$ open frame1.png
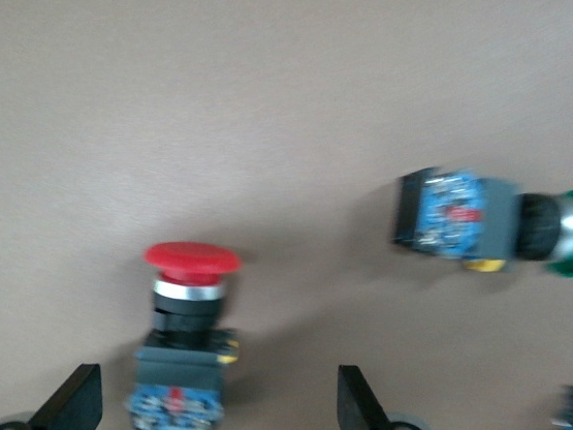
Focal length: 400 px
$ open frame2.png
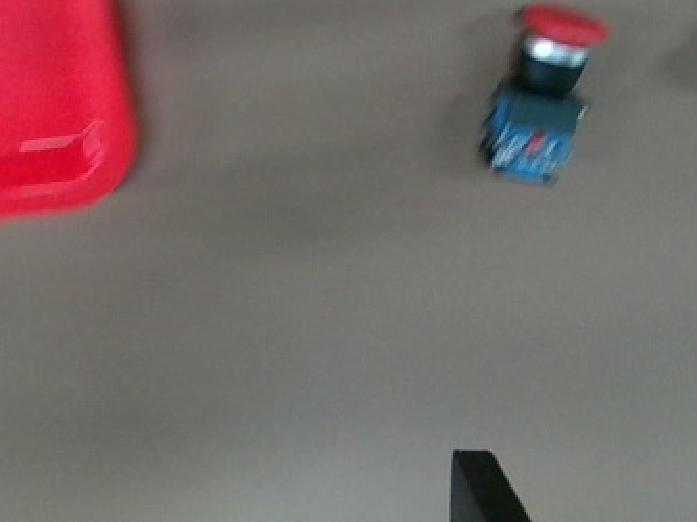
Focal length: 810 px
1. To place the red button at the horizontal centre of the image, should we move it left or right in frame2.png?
left
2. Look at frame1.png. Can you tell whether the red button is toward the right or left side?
left
